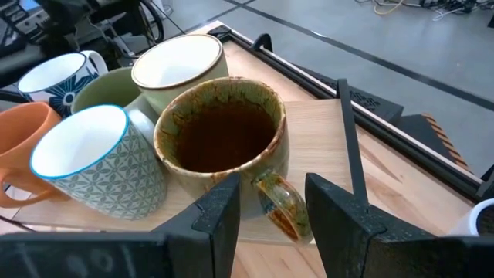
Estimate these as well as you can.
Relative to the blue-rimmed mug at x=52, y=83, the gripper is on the right.
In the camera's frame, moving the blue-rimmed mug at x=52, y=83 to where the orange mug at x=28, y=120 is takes 2.7 cm to the left, 4.0 cm down and 0.1 cm forward.
